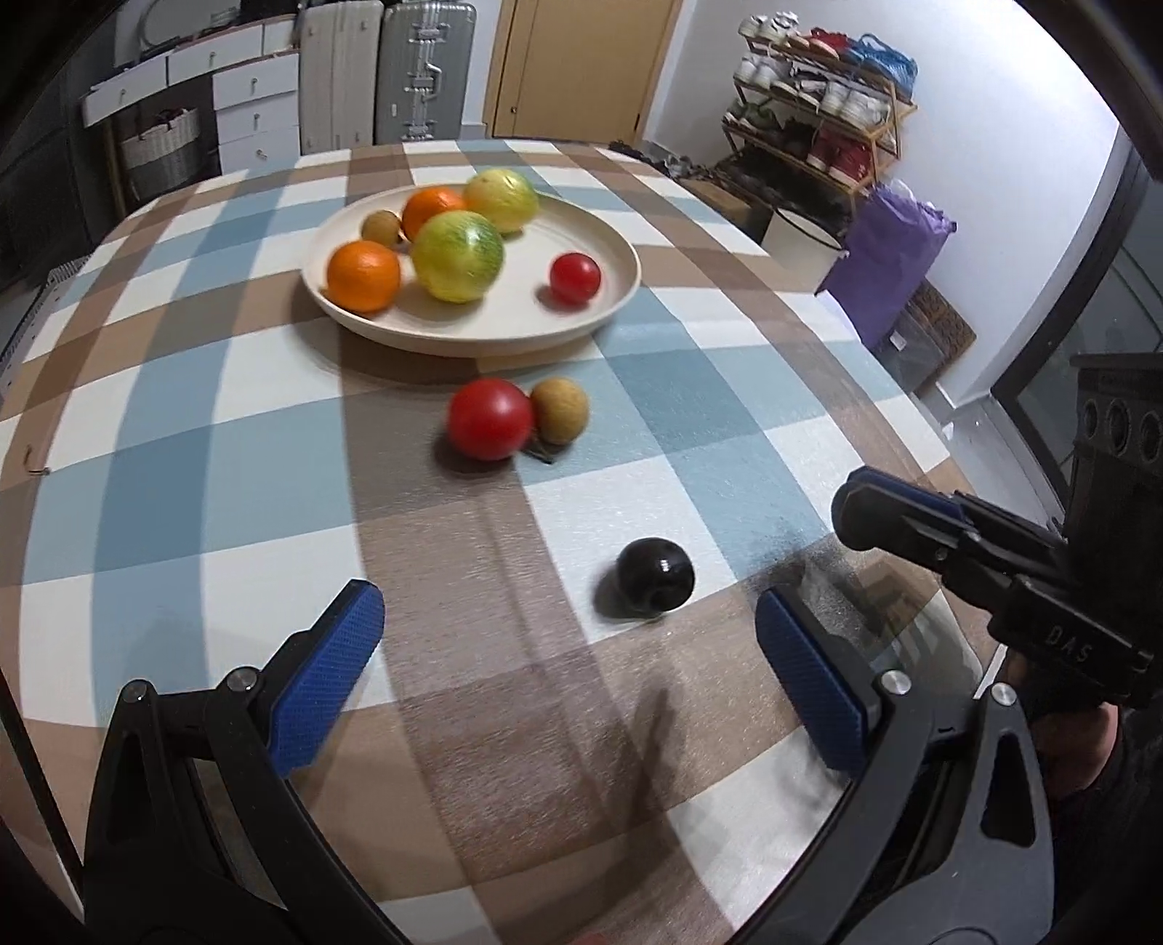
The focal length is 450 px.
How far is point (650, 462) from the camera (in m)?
0.192
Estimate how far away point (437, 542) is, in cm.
15.0
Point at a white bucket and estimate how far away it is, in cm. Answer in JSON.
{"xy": [804, 237], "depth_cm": 102.4}
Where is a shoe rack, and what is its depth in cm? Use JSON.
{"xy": [822, 139], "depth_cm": 102.6}
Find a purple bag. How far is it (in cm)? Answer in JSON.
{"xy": [891, 270], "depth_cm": 98.5}
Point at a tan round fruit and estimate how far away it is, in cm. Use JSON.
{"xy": [558, 409], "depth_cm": 17.0}
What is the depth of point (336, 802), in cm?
8.9
